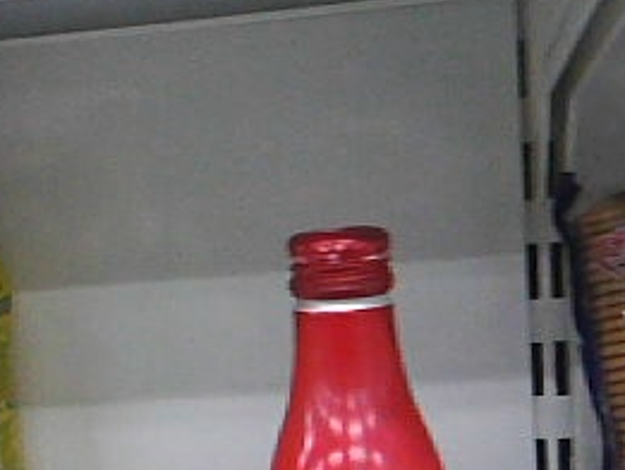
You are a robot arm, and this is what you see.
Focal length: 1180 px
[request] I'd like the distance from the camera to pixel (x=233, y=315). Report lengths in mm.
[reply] roughly 599 mm
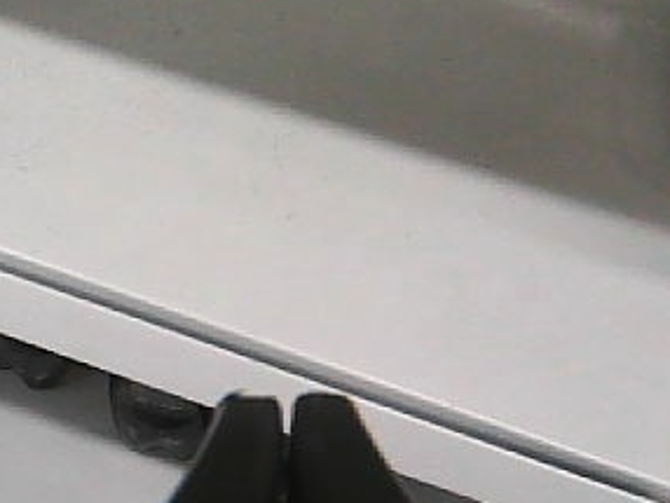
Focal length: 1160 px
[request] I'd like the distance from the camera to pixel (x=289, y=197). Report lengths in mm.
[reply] roughly 506 mm
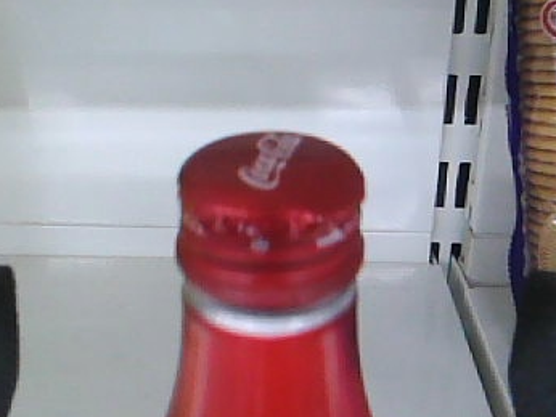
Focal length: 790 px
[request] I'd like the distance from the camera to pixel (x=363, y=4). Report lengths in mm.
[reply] roughly 378 mm
